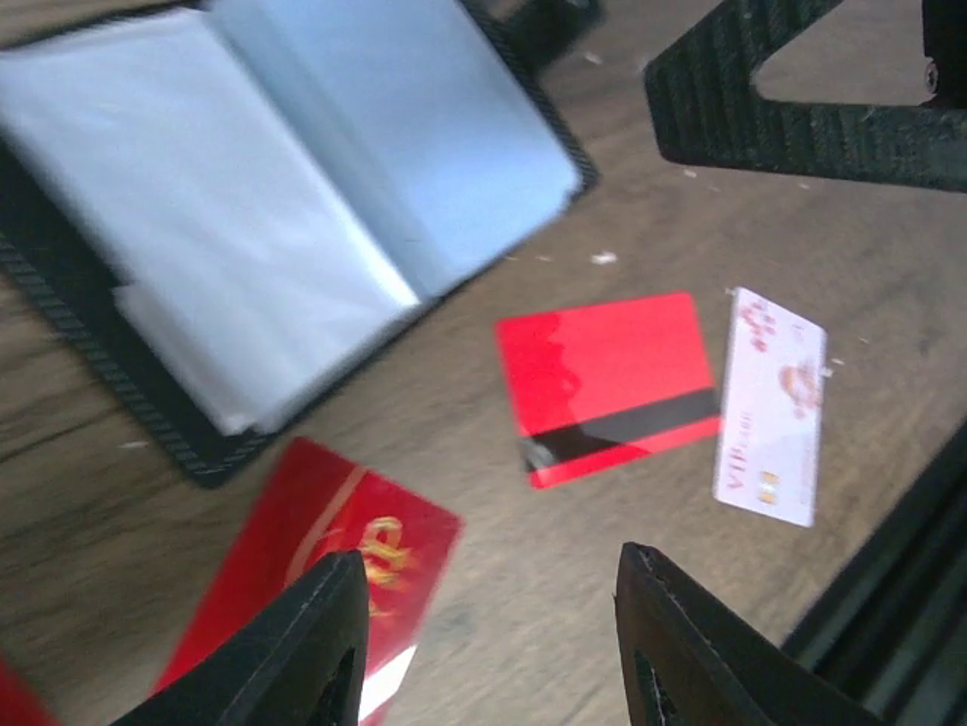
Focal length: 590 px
**Question:** Counting the white card at pixel 777,348 and the red card at pixel 609,381, how many lie further left in the image than the red card at pixel 609,381: one or none?
**Answer:** none

**Question:** If the arm carries something sideways from the white card at pixel 777,348 to the red card at pixel 609,381, which direction does it move across the picture, right or left?
**Answer:** left

